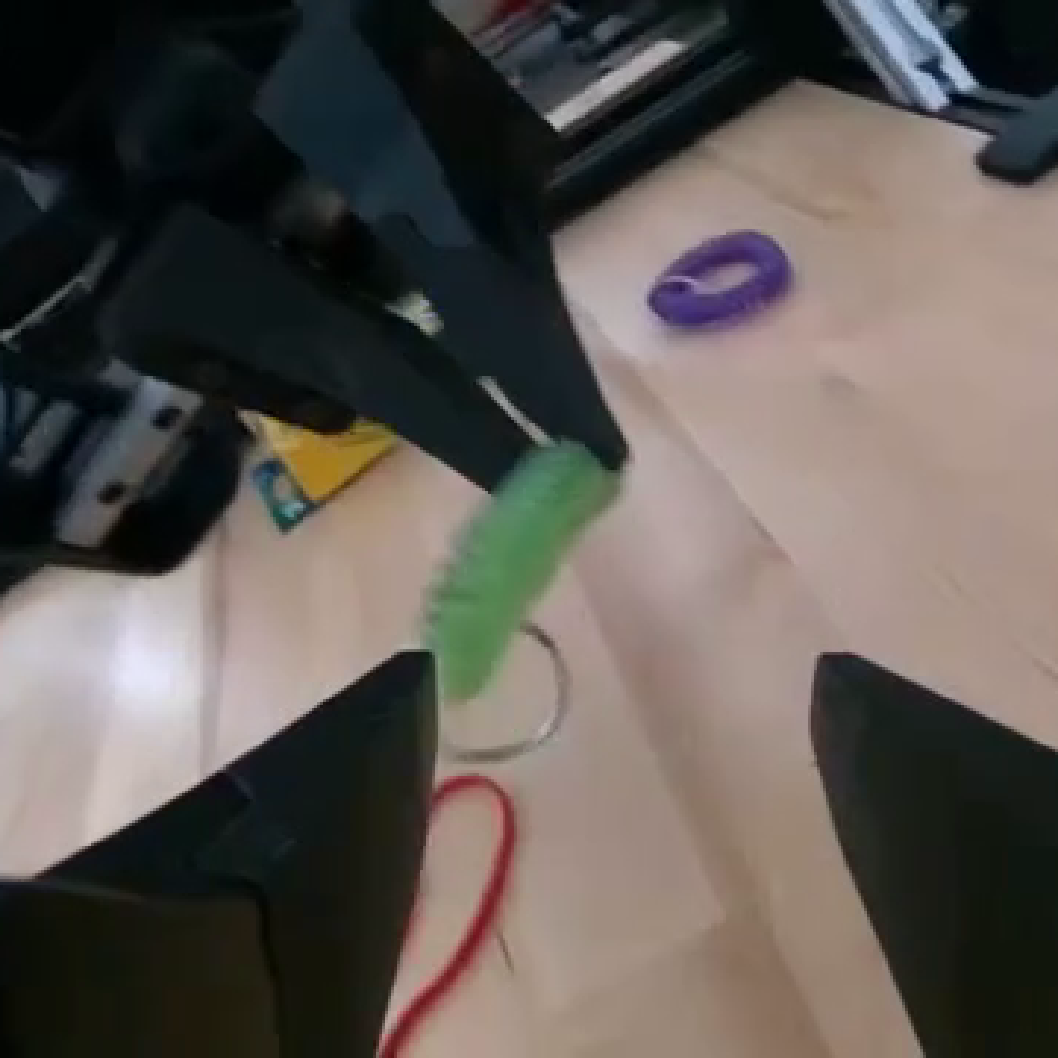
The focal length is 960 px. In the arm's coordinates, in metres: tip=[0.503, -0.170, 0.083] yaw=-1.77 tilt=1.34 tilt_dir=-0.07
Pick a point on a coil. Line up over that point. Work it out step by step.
Coil: at (515, 559)
Spot straight below the gripper: (882, 1039)
Offset right in the image: about -0.009 m
Offset up in the image: about 0.021 m
Image right, in the arm's axes = (cos(yaw), sin(yaw)) = (cos(-1.77), sin(-1.77)) = (-0.198, -0.980)
Image up, in the arm's axes = (-sin(yaw), cos(yaw)) = (0.980, -0.198)
Move = offset right * image right + offset up * image up = -0.009 * (-0.198, -0.980) + 0.021 * (0.980, -0.198) = (0.022, 0.005) m
New position = tip + move = (0.503, -0.170) + (0.022, 0.005) = (0.525, -0.165) m
Distance to move = sqrt(0.022^2 + 0.005^2) = 0.023 m
Lined up before moving (within 0.02 m)? 0.023 >= 0.02, so no
